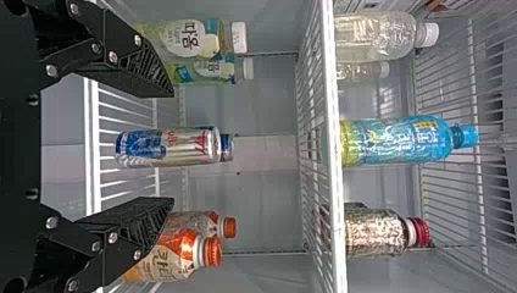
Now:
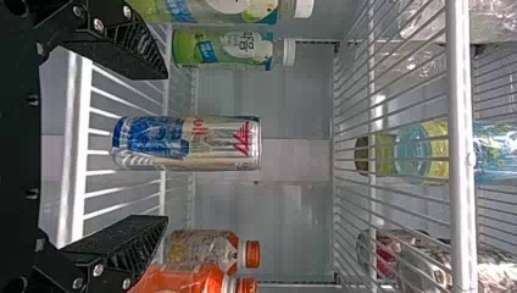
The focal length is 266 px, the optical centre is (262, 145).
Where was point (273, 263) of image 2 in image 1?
[256, 237]
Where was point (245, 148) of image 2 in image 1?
[203, 149]
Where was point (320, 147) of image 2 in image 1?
[288, 141]
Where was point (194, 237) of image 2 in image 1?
[184, 216]
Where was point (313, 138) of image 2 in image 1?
[283, 134]
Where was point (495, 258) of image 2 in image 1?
[382, 214]
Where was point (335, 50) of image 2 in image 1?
[296, 60]
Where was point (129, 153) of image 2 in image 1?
[127, 157]
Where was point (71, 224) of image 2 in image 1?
[93, 205]
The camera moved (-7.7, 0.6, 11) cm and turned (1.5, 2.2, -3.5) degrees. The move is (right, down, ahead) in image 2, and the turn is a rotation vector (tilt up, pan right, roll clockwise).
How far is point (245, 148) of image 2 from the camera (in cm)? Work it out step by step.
Match in image 1: (203, 149)
Lens distortion: small
Corrected for the turn = (203, 149) rotated by (-1.5, -2.2, 3.5) degrees = (192, 152)
Shift in x = 192 − 245 = -53 px
Pixels from centre = 192 − 262 = -70 px
Depth = (focal length × move right − pixels from centre × move ahead) ÷ shift = (266 × (-7.7) − (-70) × 11) ÷ (-53) = (-2048.2 − (-770)) ÷ (-53) = -1278.2 ÷ (-53) = 24.1 cm
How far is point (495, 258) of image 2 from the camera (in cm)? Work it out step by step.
Match in image 1: (382, 214)
Lens distortion: small
Corrected for the turn = (382, 214) rotated by (-1.5, -2.2, 3.5) degrees = (366, 227)
Shift in x = 366 − 495 = -129 px
Pixels from centre = 366 − 262 = 104 px
Depth = (focal length × move right − pixels from centre × move ahead) ÷ shift = (266 × (-7.7) − 104 × 11) ÷ (-129) = (-2048.2 − 1144) ÷ (-129) = -3192.2 ÷ (-129) = 24.7 cm
